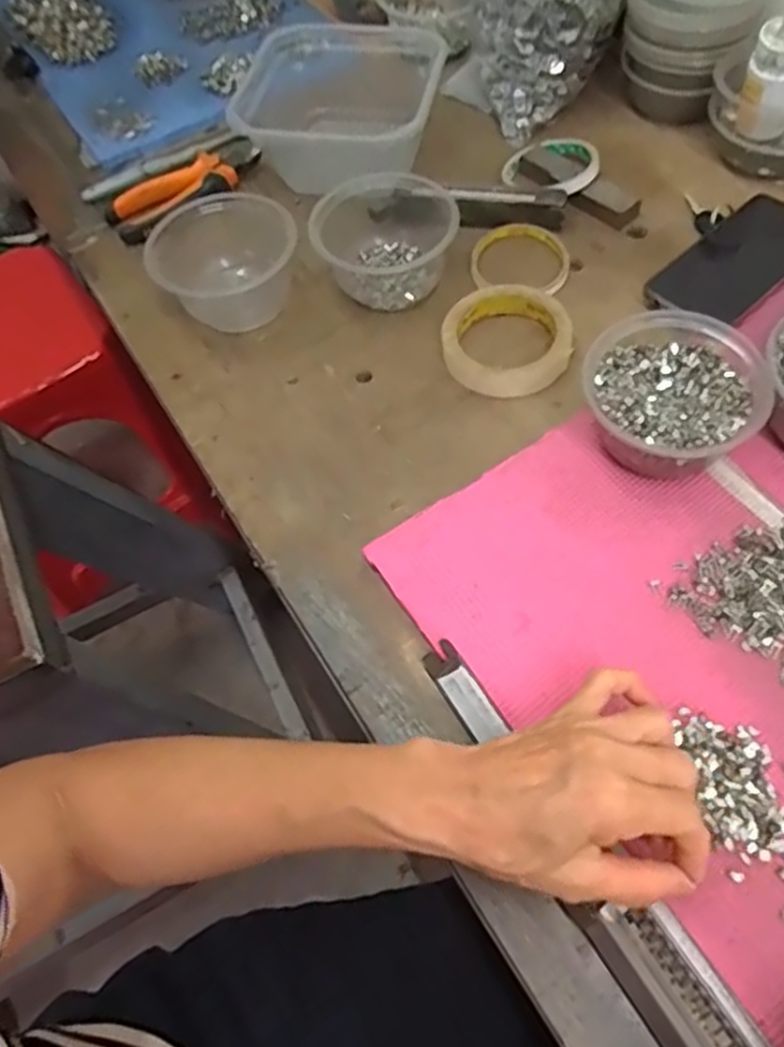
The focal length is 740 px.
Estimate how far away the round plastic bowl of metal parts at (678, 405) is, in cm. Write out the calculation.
Endpoints: (583, 394), (773, 394)
Physical size ≈ 12.8 cm
Apparent size = 773 − 583 = 190 px
Depth = focal length × physical size ÷ apparent size = 740 × 12.8 ÷ 190 = 49.9 cm
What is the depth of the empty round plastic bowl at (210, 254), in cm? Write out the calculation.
Endpoints: (142, 256), (293, 256)
Physical size ≈ 12.3 cm
Apparent size = 293 − 142 = 151 px
Depth = focal length × physical size ÷ apparent size = 740 × 12.3 ÷ 151 = 60.3 cm
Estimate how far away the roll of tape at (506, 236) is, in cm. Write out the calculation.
Endpoints: (470, 260), (570, 260)
Physical size ≈ 8.6 cm
Apparent size = 570 − 470 = 100 px
Depth = focal length × physical size ÷ apparent size = 740 × 8.6 ÷ 100 = 63.6 cm
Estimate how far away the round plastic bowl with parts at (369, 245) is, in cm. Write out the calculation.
Endpoints: (307, 227), (460, 227)
Physical size ≈ 12.6 cm
Apparent size = 460 − 307 = 153 px
Depth = focal length × physical size ÷ apparent size = 740 × 12.6 ÷ 153 = 60.9 cm
